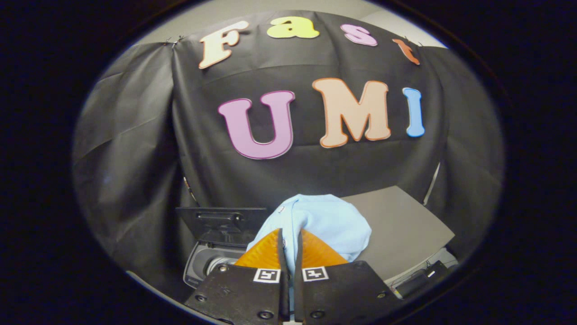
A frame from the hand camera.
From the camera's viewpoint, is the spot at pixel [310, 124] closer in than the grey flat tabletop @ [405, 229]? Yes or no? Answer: no
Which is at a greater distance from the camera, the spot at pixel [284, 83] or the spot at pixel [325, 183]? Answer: the spot at pixel [325, 183]
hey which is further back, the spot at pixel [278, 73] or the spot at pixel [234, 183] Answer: the spot at pixel [234, 183]
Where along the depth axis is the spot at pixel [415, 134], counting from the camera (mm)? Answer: 516 mm
